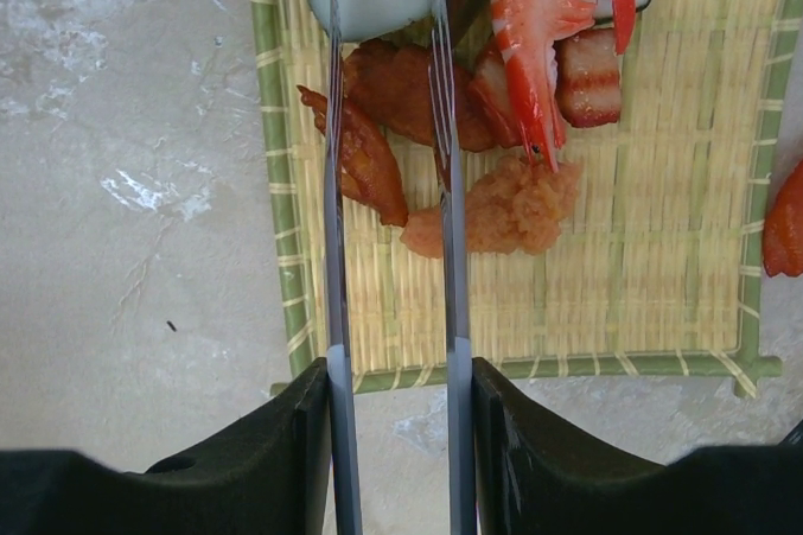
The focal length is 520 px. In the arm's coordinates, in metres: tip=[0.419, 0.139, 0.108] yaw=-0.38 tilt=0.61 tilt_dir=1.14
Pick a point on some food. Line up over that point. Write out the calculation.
Food: pixel (802, 236)
Going straight down, the gripper lands at: (395, 312)
Offset right in the picture ~ 0.171 m
Offset up in the picture ~ 0.036 m
Picture right, in the arm's axes = (cos(yaw), sin(yaw)) = (cos(-0.38), sin(-0.38)) = (0.929, -0.371)
Picture up, in the arm's axes = (-sin(yaw), cos(yaw)) = (0.371, 0.929)
Move = offset right * picture right + offset up * picture up = 0.171 * (0.929, -0.371) + 0.036 * (0.371, 0.929) = (0.172, -0.030) m
Goal = tip + move = (0.419, 0.139) + (0.172, -0.030) = (0.591, 0.109) m
Length of the move = sqrt(0.172**2 + (-0.030)**2) = 0.175 m
Lined up before the move (within 0.02 m)? 0.175 >= 0.02, so no
